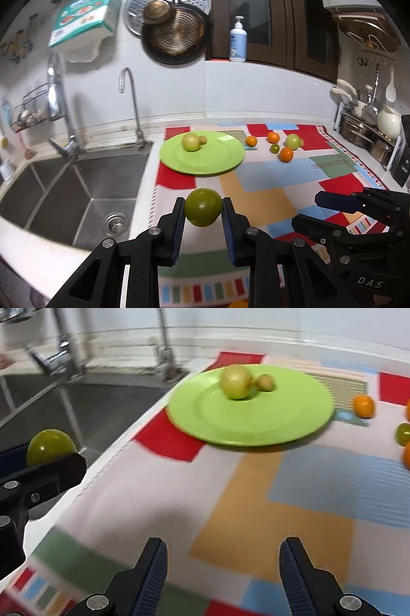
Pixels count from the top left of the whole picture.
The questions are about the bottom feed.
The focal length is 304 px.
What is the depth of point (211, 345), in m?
0.565
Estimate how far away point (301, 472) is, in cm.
30.6
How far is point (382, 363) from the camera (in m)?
0.455
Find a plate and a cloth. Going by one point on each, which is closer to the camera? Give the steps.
Plate: at (293, 415), depth ~ 38.0 cm
Cloth: at (366, 509), depth ~ 26.1 cm
Comparison: 26.1 < 38.0
Closer: cloth
